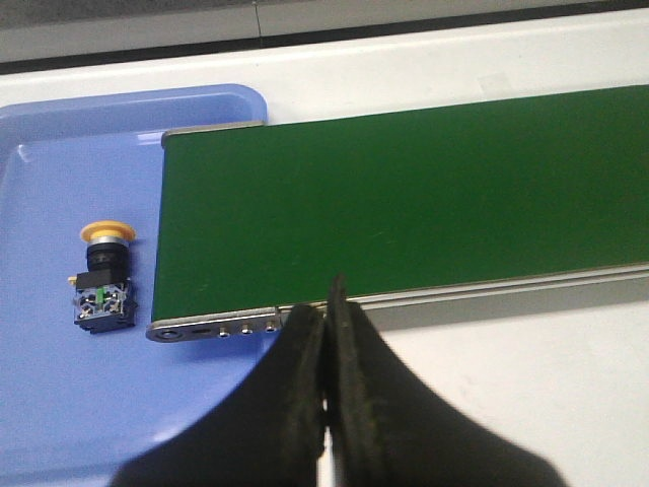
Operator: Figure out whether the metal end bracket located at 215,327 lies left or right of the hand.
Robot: That's left.
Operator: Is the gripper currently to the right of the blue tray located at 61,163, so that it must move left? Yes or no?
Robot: Yes
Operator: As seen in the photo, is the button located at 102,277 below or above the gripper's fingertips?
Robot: The button located at 102,277 appears above the gripper's fingertips in the photo.
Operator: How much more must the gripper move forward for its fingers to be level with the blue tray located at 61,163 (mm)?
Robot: Looks like 344 mm.
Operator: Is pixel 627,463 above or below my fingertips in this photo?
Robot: In the photo, pixel 627,463 is below the fingertips.
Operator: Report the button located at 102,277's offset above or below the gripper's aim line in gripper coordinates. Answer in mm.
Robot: The up/down offset of the button located at 102,277 from the tool axis, in the gripper frame, is 89 mm down.
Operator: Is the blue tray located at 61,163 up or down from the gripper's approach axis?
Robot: In the gripper's own frame, pointing straight at the blue tray located at 61,163 requires the gripper to move down.
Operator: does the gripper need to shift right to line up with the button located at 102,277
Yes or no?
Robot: No
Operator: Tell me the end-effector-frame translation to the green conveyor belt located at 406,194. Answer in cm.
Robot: The gripper should go 5.8 cm right, 2.9 cm down and 22.7 cm forward.
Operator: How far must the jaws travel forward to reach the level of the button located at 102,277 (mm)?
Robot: It's 225 mm.
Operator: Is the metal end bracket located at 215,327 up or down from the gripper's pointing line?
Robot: To aim directly at the metal end bracket located at 215,327, the end effector must shift, in its own frame, down.
